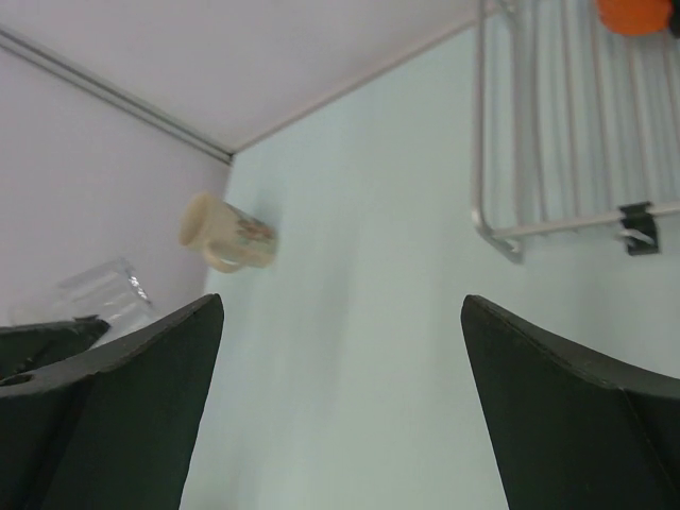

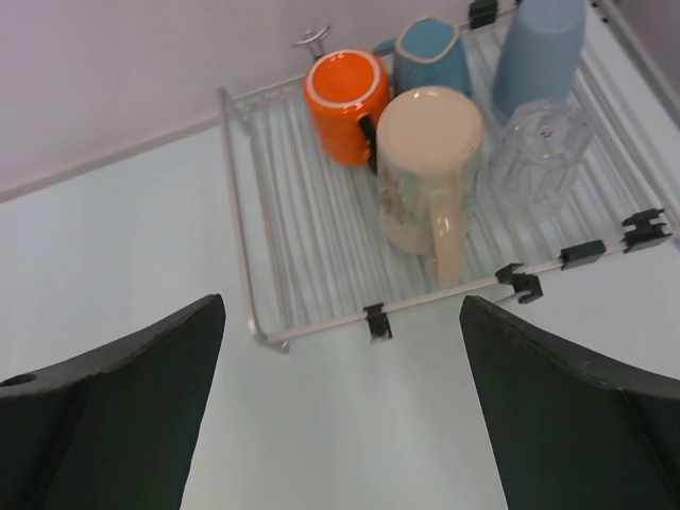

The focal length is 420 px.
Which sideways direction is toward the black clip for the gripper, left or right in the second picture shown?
Right
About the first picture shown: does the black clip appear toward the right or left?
Right
